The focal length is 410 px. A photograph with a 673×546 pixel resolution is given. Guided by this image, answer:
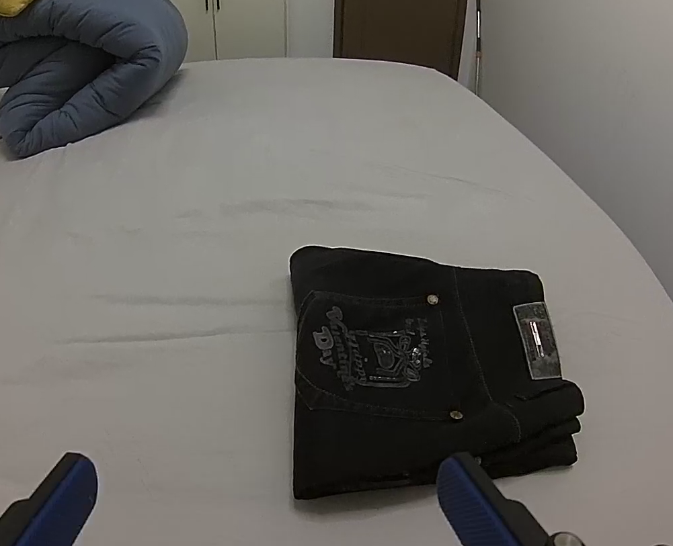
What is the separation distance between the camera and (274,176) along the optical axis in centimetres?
62.9

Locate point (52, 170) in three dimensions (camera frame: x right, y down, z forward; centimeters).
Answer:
(-55.9, -23.2, 67.9)

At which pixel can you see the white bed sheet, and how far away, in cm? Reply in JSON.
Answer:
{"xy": [145, 246], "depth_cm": 47.9}

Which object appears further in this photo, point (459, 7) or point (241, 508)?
point (459, 7)

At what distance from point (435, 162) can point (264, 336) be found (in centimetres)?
50.0

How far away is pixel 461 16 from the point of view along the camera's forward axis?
2837 mm

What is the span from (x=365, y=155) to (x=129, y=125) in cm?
57.4

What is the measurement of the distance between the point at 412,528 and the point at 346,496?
0.176 feet

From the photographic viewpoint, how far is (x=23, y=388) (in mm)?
301

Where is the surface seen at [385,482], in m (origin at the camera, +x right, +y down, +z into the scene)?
(0.038, 0.142, 0.258)

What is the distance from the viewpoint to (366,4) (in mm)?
2748

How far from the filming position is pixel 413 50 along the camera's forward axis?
9.864ft

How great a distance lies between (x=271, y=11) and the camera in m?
2.611

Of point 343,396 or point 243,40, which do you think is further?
point 243,40

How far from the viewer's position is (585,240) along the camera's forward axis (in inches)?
22.31

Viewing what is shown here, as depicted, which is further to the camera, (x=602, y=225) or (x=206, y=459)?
(x=602, y=225)

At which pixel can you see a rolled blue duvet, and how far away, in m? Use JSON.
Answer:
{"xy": [78, 72], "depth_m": 0.798}

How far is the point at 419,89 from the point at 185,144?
2.608 ft

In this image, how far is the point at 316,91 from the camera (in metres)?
1.081
